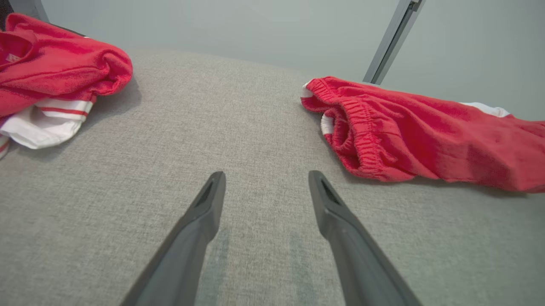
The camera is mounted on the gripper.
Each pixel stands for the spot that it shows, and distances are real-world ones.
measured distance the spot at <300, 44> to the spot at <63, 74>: 567 millimeters
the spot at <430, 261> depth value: 143 millimeters
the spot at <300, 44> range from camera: 590 millimeters
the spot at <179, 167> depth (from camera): 164 millimeters
